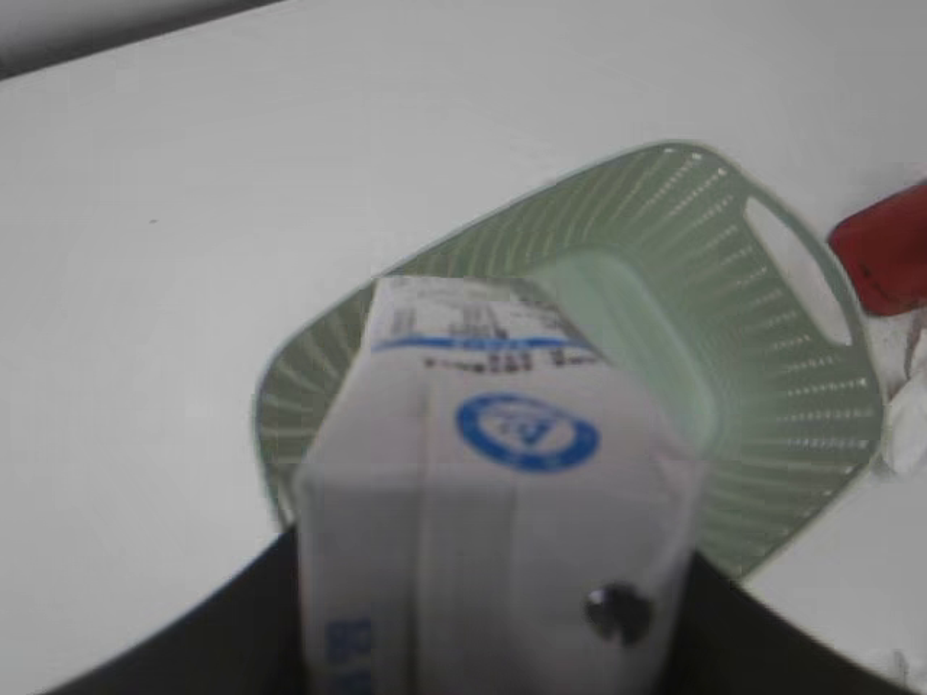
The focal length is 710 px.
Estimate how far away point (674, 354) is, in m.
0.347
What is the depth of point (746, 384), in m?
0.329
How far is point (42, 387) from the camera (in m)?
0.303
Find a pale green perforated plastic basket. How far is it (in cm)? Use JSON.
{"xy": [642, 242], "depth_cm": 34.1}
